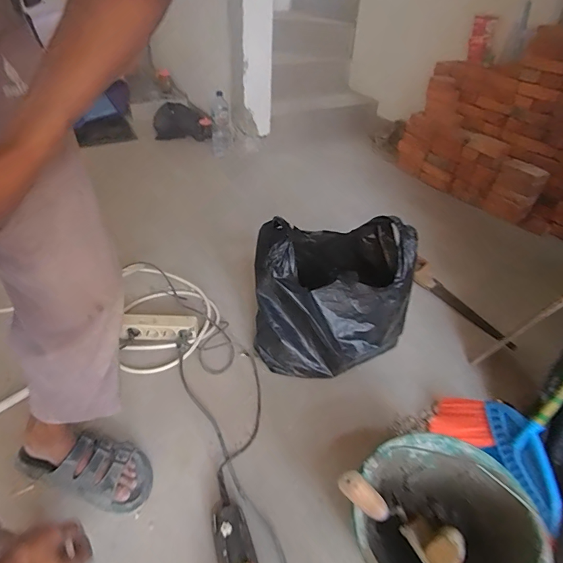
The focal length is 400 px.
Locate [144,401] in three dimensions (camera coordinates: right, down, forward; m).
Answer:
(-0.322, 0.280, 0.939)

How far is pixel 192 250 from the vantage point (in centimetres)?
150.4

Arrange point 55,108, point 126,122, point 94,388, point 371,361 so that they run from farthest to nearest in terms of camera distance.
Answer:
point 126,122 → point 371,361 → point 94,388 → point 55,108

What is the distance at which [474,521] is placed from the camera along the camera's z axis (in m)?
0.689

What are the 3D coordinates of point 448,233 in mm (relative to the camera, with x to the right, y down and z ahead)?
(738, -210, 1772)

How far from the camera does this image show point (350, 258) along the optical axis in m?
1.075

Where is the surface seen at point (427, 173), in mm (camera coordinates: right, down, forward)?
(712, -528, 1954)

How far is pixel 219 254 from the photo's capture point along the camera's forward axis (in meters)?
1.466

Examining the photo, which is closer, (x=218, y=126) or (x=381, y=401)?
(x=381, y=401)

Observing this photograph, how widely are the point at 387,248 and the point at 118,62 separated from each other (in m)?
0.769

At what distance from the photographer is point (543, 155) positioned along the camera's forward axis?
1.605 metres

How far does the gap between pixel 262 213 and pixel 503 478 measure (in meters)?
1.471

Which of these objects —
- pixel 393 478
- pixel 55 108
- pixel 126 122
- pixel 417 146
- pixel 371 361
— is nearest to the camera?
pixel 55 108

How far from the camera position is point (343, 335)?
0.957 m

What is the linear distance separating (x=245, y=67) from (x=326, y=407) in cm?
163.8

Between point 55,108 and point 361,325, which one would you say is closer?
point 55,108

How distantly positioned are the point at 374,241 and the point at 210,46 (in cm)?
155.5

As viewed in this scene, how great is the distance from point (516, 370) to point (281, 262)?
687 mm

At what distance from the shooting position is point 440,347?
1.121 metres

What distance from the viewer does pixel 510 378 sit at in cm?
102.4

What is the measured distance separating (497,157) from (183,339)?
1.457 meters

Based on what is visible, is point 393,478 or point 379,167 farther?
point 379,167

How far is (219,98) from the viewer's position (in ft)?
6.474
